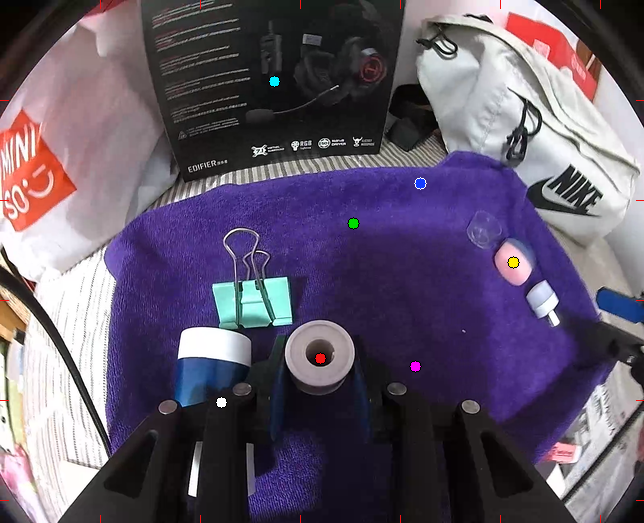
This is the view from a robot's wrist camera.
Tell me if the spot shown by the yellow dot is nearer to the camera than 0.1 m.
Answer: No.
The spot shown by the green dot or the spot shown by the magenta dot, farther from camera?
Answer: The spot shown by the green dot.
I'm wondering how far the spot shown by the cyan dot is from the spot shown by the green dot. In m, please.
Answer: 0.137 m.
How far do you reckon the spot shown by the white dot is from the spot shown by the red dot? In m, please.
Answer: 0.053 m.
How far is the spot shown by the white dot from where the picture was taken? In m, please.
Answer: 0.070 m.
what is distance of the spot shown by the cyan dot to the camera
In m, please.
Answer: 0.150 m.
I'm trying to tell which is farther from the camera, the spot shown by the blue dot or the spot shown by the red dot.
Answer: The spot shown by the blue dot.
